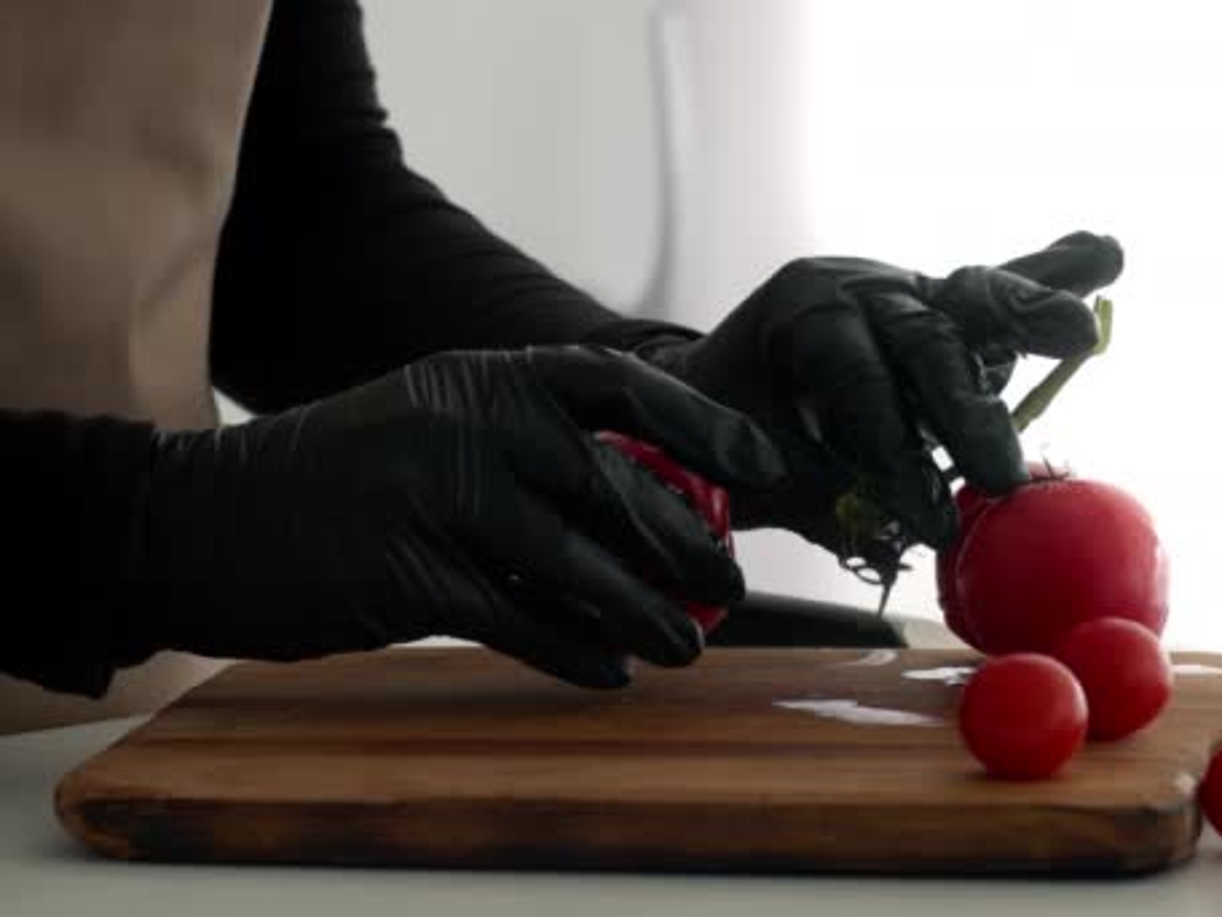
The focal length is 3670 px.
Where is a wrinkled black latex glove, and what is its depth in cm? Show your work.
Location: (446, 518)
Edges: (129, 551), (783, 470)
Apparent span = √((783 - 129)² + (551 - 470)²) = 659 px
Actual span ≈ 17.2 cm
Depth = focal length × actual span / apparent span = 3670 × 17.2 / 659 = 95.8 cm
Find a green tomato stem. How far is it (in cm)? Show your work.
Location: (1025, 414)
Edges: (853, 534), (1113, 328)
Apparent span = √((1113 - 853)² + (534 - 328)²) = 332 px
Actual span ≈ 9.4 cm
Depth = focal length × actual span / apparent span = 3670 × 9.4 / 332 = 103.9 cm
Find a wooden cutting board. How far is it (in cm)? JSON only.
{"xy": [711, 768], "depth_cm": 89.2}
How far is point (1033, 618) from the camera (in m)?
1.04
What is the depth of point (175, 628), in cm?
97.5
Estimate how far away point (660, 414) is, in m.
0.94
